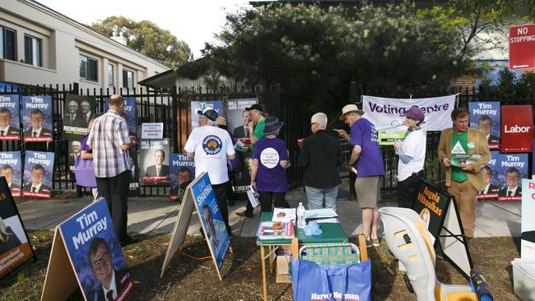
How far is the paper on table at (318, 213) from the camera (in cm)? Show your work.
Edges: (303, 214), (336, 212)
Actual size ≈ 35.7 cm
Size in pixels = √((336 - 303)² + (214 - 212)²) = 33 px
Focal length ≈ 370 px
Distance from the camera = focal length × actual size / size in pixels = 370 × 35.7 / 33 = 400.3 cm
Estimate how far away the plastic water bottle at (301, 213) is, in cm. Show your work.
Edges: (301, 202), (301, 228)
Actual size ≈ 26.9 cm
Size in pixels = 228 - 202 = 26 px
Distance from the camera = focal length × actual size / size in pixels = 370 × 26.9 / 26 = 382.8 cm
